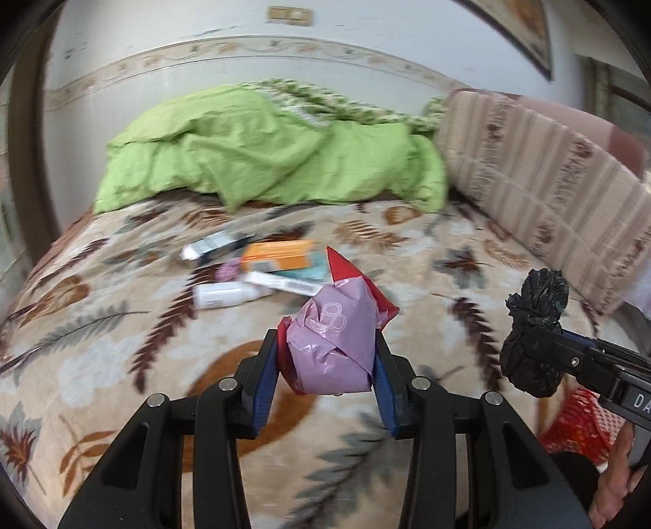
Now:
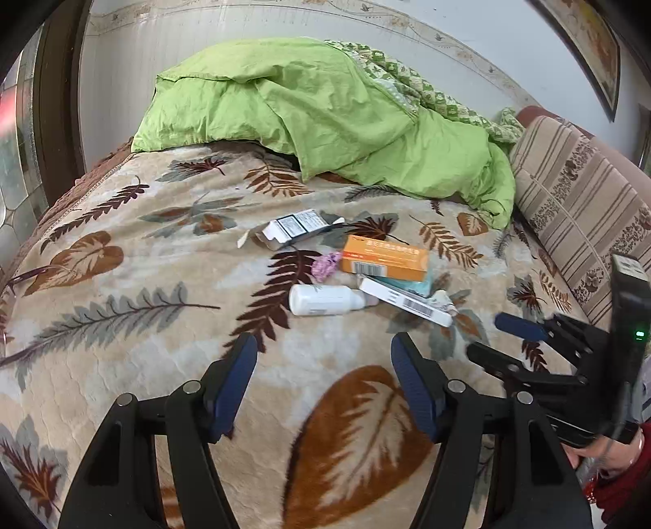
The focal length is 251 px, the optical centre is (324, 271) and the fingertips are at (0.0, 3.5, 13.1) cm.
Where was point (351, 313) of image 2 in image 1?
[248, 303]
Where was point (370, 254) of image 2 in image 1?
[262, 254]
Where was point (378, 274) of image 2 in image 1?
[273, 268]
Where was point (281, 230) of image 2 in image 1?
[194, 250]
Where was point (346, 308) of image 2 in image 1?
[239, 298]
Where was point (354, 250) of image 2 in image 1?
[250, 253]
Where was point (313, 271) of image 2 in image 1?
[217, 276]
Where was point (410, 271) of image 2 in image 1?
[296, 258]
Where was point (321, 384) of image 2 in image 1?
[213, 355]
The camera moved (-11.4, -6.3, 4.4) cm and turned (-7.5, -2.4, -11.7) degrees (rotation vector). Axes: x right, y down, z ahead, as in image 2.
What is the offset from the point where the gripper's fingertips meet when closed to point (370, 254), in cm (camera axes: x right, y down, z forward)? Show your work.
Same point in image 1: (262, 254)
Lens distortion: small
Corrected for the turn = (262, 254) rotated by (7.5, 2.4, 11.7) degrees = (280, 210)
Parallax in x = 280 − 370 = -90 px
Pixels from centre = 280 − 324 = -44 px
Depth = (focal length × move right − pixels from centre × move ahead) / parallax = (251 × (-11.4) − (-44) × 4.4) / (-90) = (-2861.4 − (-193.6)) / (-90) = -2667.8 / (-90) = 29.6 cm
Right of the camera = (x − centre x) × depth / focal length = (370 − 324) × 29.6 / 251 = 5.4 cm
Down from the camera = (y − centre y) × depth / focal length = (254 − 271) × 29.6 / 251 = -2.0 cm
Offset = (right, down, depth) − fingertips = (5.4, -2.0, 29.6) − (0.0, 3.5, 13.1) = (5.4, -5.5, 16.5) cm
Would closing now pinch that exact spot? no
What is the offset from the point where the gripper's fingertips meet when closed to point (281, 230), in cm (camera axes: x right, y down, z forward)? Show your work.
Same point in image 1: (194, 250)
Lens distortion: too large to triangulate
Depth ≈ 28.7 cm
Right of the camera = (x − centre x) × depth / focal length = (281 − 324) × 28.7 / 251 = -4.9 cm
Down from the camera = (y − centre y) × depth / focal length = (230 − 271) × 28.7 / 251 = -4.7 cm
Offset = (right, down, depth) − fingertips = (-4.9, -4.7, 28.7) − (0.0, 3.5, 13.1) = (-4.9, -8.2, 15.6) cm
Would closing now pinch that exact spot? no
